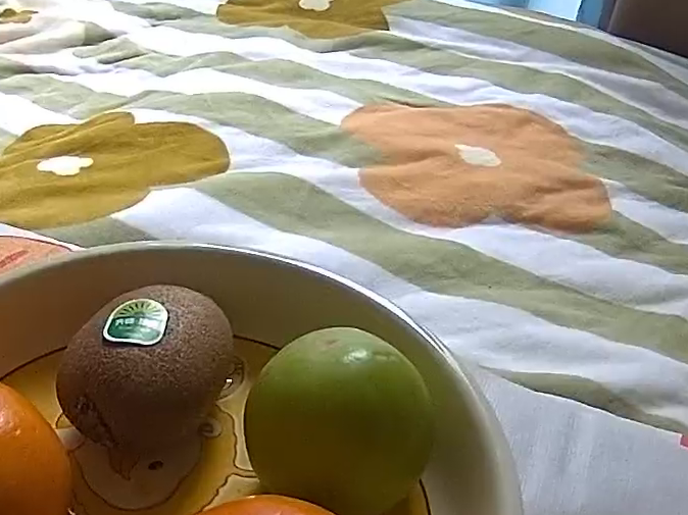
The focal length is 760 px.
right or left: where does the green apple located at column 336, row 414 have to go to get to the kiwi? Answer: left
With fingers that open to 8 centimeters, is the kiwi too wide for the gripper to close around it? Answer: No
